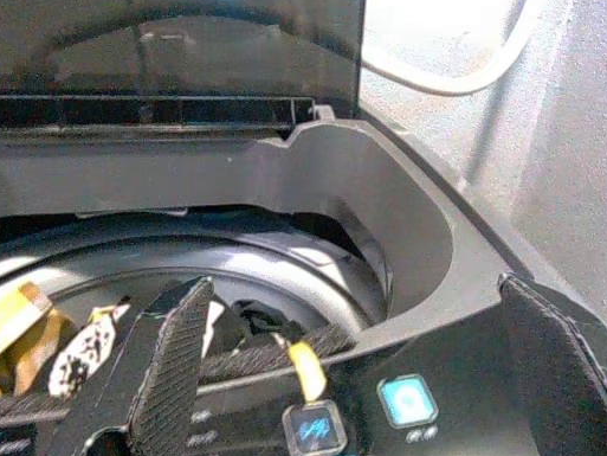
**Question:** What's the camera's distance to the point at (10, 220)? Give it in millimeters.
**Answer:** About 446 millimeters.

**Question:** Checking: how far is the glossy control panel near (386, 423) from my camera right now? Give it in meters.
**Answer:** About 0.157 meters.

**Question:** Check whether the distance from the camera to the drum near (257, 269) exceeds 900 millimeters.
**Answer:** No.

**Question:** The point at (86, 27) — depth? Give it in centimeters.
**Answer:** About 37.7 centimeters.

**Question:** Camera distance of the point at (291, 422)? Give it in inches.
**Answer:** About 6.1 inches.

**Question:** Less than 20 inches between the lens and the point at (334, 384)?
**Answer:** Yes.

